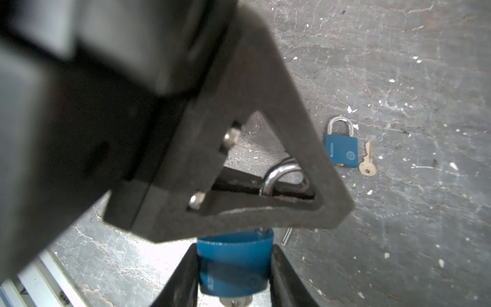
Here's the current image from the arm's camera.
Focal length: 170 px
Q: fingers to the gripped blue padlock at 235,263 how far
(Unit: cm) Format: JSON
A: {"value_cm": 1.6}
